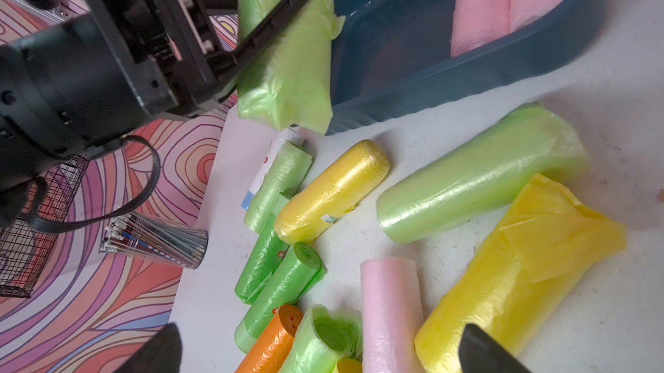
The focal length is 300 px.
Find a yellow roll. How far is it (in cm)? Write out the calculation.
Position in the image: (551, 238)
Edge pixels: (423, 367), (585, 206)
Apparent size = √((585 - 423)² + (367 - 206)²) = 228 px
Real size ≈ 13.7 cm
Depth = focal length × real size / apparent size = 300 × 13.7 / 228 = 18.0 cm
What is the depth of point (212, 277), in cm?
58.9
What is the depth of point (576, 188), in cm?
20.5
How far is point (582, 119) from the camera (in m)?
0.22
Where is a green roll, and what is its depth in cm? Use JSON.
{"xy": [477, 178], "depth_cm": 22.1}
